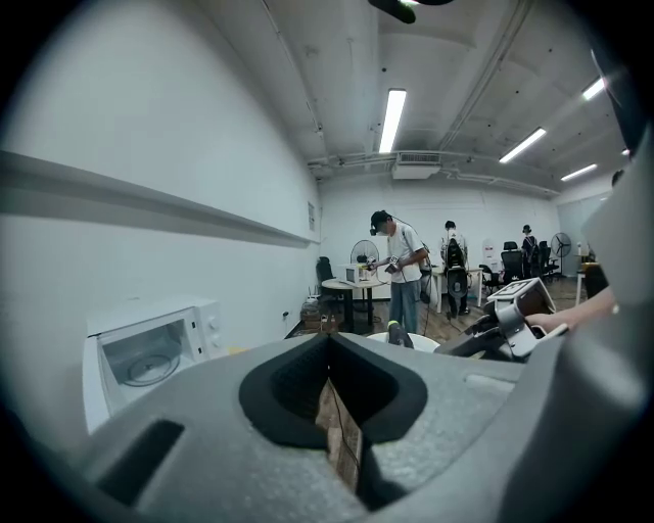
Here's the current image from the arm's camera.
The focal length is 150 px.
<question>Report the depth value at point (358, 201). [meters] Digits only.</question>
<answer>3.47</answer>
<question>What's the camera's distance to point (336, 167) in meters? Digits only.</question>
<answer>3.00</answer>
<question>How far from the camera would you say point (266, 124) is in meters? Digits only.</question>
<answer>1.31</answer>
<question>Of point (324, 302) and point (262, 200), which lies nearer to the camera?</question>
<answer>point (262, 200)</answer>
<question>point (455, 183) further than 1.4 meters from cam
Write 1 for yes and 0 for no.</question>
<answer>1</answer>
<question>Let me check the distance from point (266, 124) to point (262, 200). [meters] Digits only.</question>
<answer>0.93</answer>
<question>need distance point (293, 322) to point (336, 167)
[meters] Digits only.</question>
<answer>3.11</answer>
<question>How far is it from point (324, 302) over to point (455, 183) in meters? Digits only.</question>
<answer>4.35</answer>
